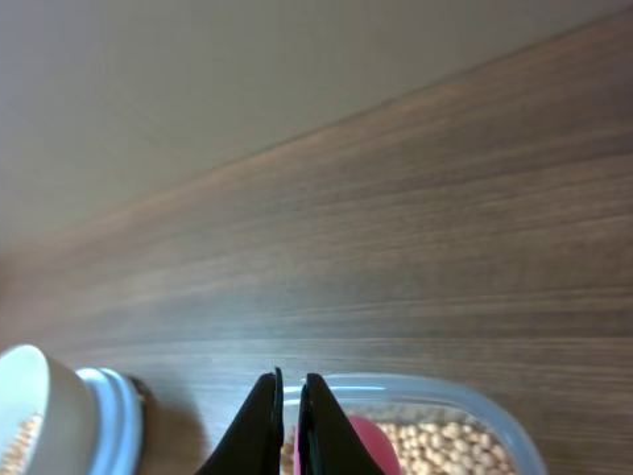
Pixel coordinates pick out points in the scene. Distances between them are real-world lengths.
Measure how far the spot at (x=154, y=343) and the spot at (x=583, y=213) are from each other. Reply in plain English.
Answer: I'd say 393 mm.
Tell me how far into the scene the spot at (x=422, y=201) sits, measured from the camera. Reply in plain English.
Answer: Somewhere near 345 mm.
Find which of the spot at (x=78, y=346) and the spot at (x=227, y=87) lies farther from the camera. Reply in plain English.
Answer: The spot at (x=78, y=346).
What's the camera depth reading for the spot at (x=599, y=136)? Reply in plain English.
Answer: 293 mm from the camera.
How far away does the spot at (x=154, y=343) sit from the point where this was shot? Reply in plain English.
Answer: 436 mm or so.
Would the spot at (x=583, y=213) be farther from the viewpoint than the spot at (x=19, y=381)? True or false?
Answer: False
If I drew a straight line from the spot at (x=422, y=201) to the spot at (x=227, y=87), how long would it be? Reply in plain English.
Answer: They're about 234 mm apart.
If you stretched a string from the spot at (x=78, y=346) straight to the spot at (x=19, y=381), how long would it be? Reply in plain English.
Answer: I'd say 123 mm.
